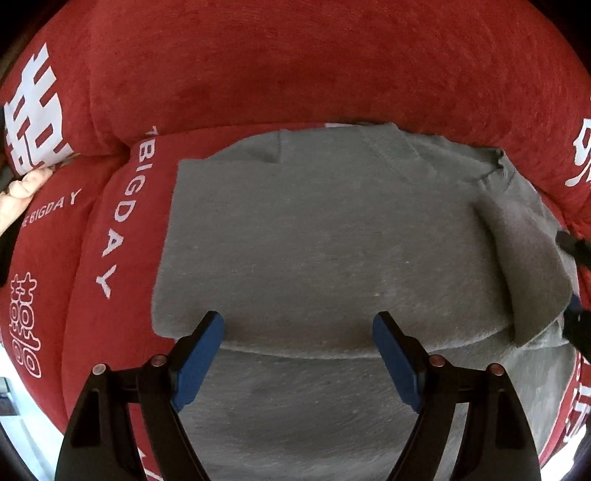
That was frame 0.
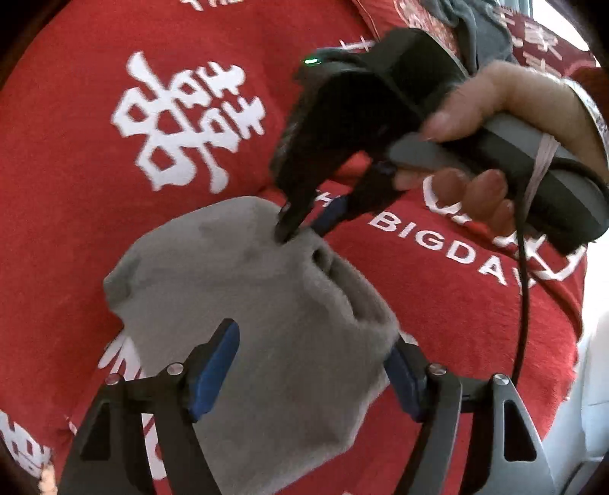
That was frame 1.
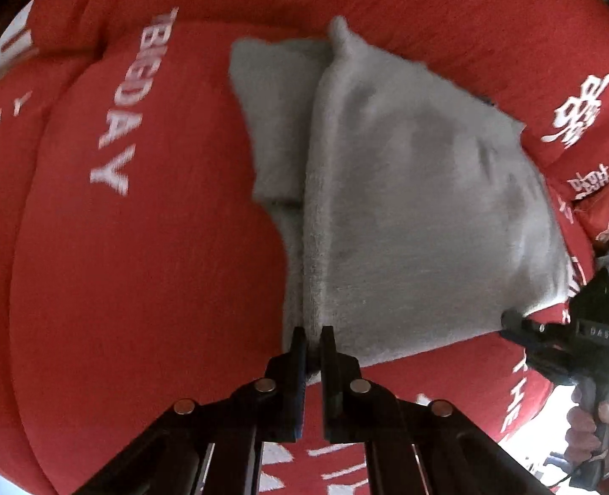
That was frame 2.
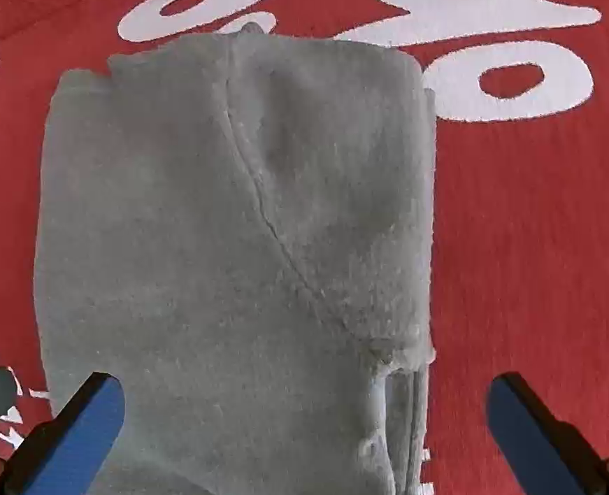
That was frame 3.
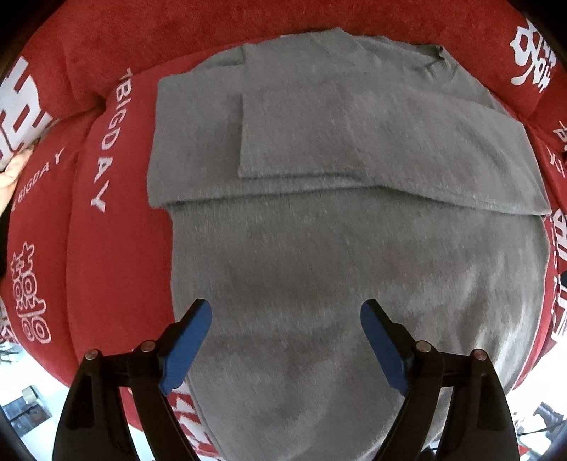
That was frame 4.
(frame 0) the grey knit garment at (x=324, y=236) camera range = 15.3 cm
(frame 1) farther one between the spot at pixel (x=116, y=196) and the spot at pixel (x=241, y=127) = the spot at pixel (x=241, y=127)
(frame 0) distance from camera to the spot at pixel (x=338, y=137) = 18.1 cm
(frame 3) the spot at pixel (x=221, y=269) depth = 19.2 cm
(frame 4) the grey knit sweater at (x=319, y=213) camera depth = 13.7 cm
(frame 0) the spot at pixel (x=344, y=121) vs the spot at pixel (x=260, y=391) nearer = the spot at pixel (x=260, y=391)
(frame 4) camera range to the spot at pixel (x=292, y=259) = 13.3 cm
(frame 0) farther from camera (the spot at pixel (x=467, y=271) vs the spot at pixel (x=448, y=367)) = the spot at pixel (x=467, y=271)
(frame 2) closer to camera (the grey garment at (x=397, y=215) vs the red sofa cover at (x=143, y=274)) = the red sofa cover
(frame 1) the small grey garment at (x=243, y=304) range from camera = 18.4 cm
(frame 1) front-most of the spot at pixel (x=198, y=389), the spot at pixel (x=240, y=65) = the spot at pixel (x=198, y=389)
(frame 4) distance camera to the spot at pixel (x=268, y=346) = 12.7 cm
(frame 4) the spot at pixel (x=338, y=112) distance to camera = 14.8 cm
